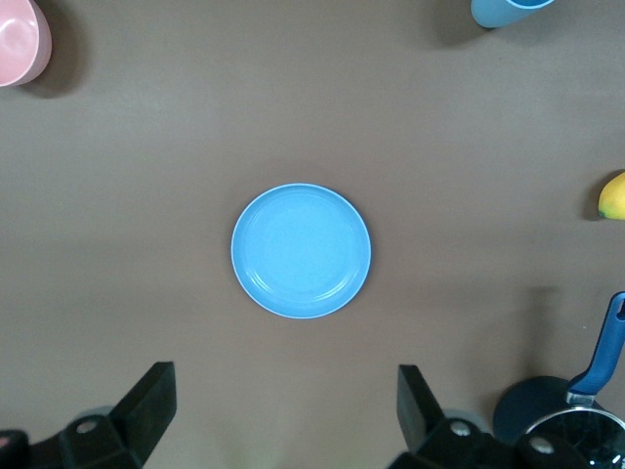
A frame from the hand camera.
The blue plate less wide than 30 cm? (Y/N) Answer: Y
